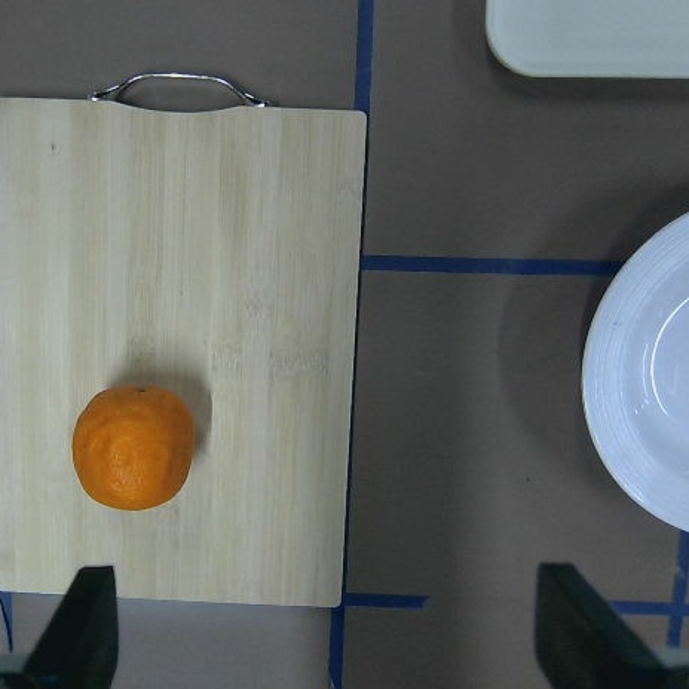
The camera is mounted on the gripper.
<question>What's the horizontal offset of the plate at [660, 355] from the tool tip in this view?</question>
<answer>0.243 m right</answer>
<question>Quick sanity check: is the orange closer than 0.2 m to the end effector tips? Write 1 for yes and 0 for no.</question>
<answer>0</answer>
<question>Depth reading at the plate at [660, 355]?</question>
<answer>0.451 m</answer>
